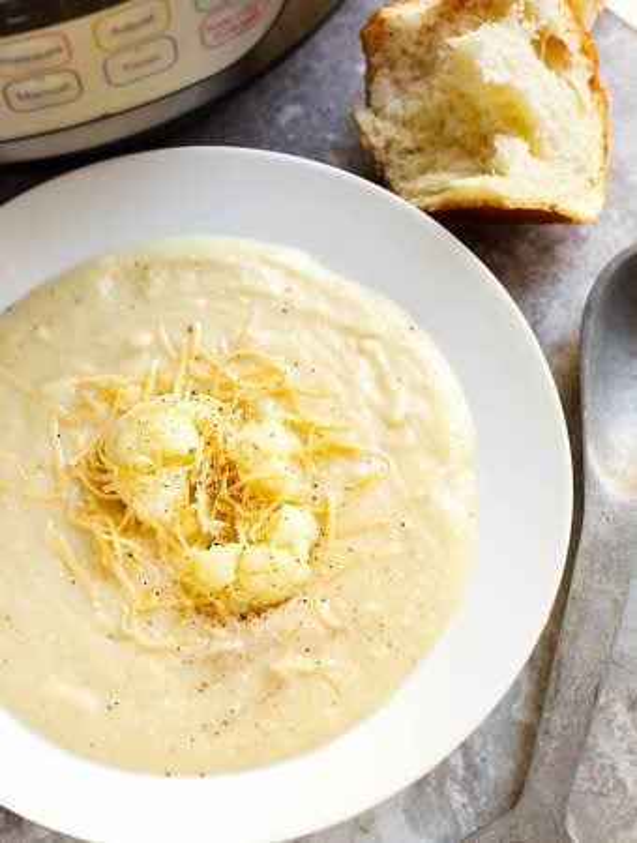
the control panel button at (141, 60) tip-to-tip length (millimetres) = 22
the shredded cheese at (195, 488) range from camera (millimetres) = 558
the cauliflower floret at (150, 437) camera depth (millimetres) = 552
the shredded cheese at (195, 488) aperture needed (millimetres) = 100
